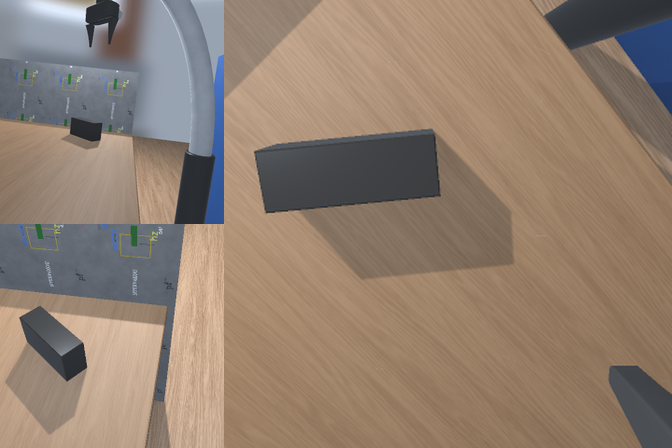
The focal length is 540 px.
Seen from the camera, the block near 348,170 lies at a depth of 0.376 metres.
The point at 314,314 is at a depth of 0.468 metres.
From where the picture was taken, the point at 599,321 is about 0.486 metres away.
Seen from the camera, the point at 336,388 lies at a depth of 0.486 metres.
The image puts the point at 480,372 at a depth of 0.491 metres.
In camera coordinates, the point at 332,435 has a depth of 0.497 metres.
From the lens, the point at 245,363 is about 0.475 metres away.
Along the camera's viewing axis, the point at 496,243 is 0.463 metres out.
